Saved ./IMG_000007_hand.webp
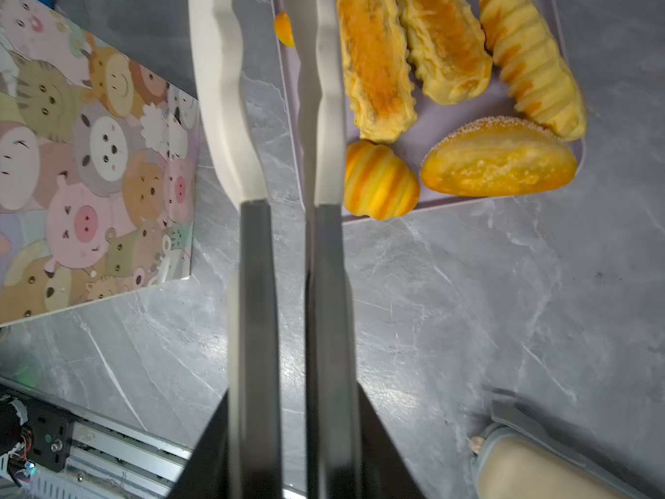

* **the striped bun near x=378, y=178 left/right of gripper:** right
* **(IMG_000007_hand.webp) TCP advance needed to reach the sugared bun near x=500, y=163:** 0.194 meters
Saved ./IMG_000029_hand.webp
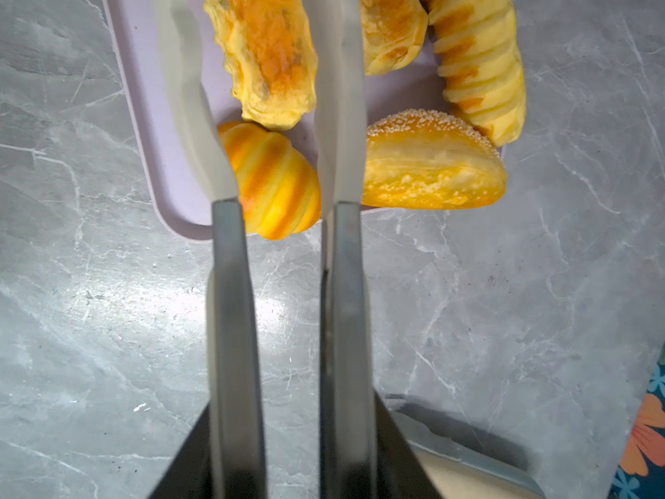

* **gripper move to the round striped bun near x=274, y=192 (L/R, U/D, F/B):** left: 0.009 meters, up: 0.006 meters and forward: 0.123 meters
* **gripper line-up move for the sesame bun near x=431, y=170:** right: 0.085 meters and up: 0.018 meters
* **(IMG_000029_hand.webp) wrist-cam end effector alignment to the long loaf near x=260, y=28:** left: 0.016 meters and up: 0.090 meters
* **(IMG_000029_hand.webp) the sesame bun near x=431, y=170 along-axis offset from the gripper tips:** 0.125 meters
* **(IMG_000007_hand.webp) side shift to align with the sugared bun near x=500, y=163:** right: 0.173 meters
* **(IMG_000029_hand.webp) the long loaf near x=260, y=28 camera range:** 0.184 meters
